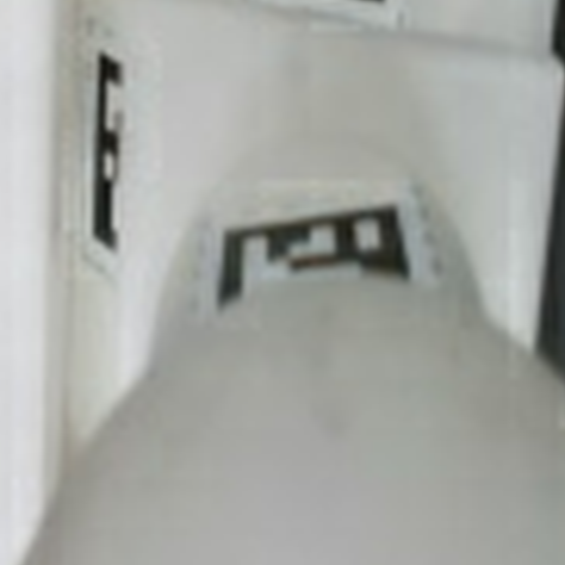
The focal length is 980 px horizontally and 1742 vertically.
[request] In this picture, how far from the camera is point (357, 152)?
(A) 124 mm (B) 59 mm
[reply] A
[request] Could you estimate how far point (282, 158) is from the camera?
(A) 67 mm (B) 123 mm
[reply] B
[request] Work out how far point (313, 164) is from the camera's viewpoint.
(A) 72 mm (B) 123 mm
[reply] B
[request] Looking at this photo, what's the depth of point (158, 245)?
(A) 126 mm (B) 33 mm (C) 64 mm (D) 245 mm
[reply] A
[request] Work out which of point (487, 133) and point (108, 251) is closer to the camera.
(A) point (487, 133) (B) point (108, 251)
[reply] A
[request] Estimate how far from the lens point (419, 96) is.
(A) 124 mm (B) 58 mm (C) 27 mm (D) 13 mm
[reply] A
